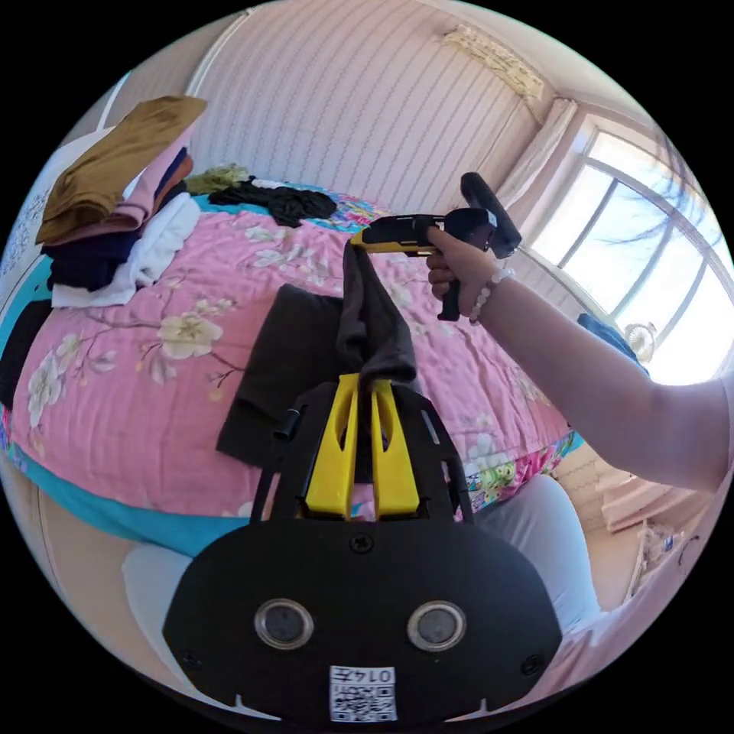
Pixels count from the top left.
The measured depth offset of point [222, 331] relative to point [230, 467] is 7.5 cm.
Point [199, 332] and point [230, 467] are 18.9 cm apart.
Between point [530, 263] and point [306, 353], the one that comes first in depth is point [306, 353].
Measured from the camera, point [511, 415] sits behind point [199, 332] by 15.8 cm.
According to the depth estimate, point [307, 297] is 35.2 cm from the camera.
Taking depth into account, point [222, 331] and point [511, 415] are 54.7 cm apart.
